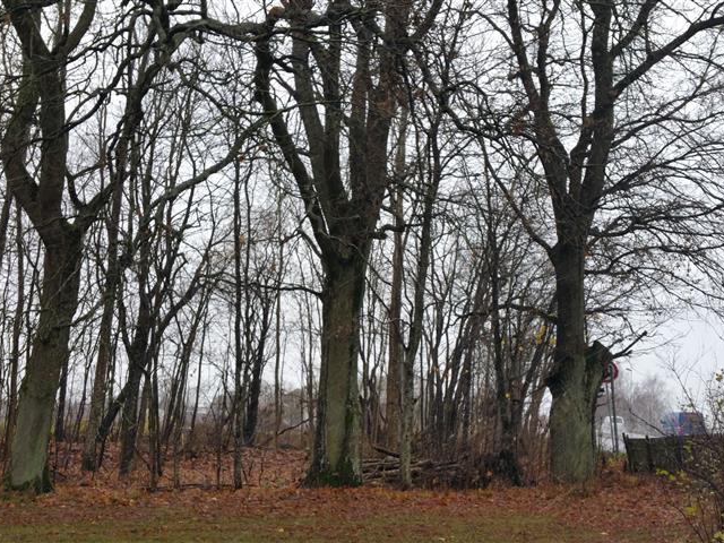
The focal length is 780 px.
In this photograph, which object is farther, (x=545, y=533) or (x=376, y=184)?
(x=376, y=184)

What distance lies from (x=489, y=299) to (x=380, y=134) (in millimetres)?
10225

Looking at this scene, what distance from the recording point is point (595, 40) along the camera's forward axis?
14361 millimetres

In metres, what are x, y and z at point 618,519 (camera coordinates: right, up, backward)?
(3.31, -3.21, -10.12)

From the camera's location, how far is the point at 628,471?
773 inches

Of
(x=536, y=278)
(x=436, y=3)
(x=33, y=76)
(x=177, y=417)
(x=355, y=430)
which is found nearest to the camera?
(x=33, y=76)

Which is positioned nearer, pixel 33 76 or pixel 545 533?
pixel 33 76

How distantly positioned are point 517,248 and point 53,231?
12.8 m

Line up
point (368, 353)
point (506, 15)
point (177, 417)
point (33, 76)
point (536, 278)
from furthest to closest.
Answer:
point (368, 353) → point (536, 278) → point (177, 417) → point (506, 15) → point (33, 76)

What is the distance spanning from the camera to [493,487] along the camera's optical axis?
1545 centimetres

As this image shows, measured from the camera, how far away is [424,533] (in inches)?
334

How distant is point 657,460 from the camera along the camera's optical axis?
756 inches

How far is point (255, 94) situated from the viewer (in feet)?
31.1

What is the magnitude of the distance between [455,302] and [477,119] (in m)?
12.5

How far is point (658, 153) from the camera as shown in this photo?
14.2m

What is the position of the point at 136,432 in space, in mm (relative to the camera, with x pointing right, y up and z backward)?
(-5212, -3724, -18083)

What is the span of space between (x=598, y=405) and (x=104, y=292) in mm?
13709

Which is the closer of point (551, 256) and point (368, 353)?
point (551, 256)

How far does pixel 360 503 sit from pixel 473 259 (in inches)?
455

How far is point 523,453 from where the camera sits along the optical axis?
1716cm

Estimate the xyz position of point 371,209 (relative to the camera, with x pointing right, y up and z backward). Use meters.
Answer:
(0.17, 1.06, -13.42)

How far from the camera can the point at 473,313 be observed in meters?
15.3

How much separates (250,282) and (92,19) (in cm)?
632
